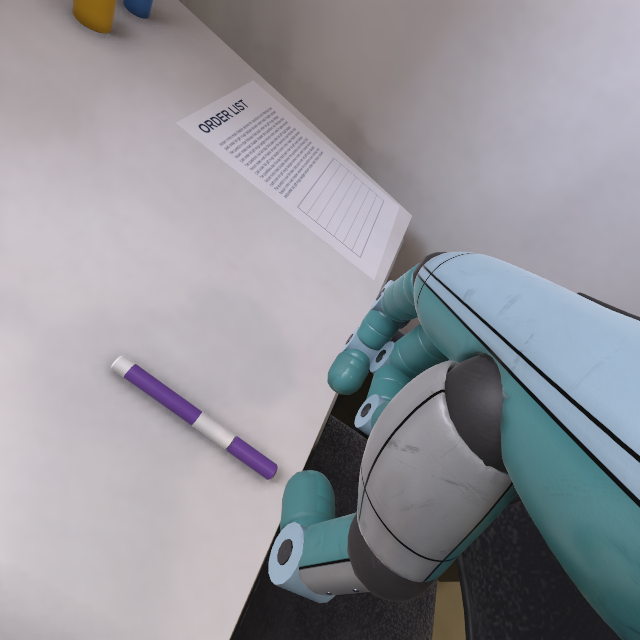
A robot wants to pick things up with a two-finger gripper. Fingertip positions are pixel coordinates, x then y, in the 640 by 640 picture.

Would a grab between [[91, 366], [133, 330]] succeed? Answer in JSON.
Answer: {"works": false, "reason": "slips"}

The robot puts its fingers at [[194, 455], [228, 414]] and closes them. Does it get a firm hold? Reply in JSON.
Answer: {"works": true}

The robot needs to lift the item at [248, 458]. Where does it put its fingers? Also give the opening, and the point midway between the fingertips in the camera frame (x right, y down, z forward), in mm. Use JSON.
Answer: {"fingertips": [[181, 441], [209, 403]], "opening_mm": 35, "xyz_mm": [-91, 74, 282]}

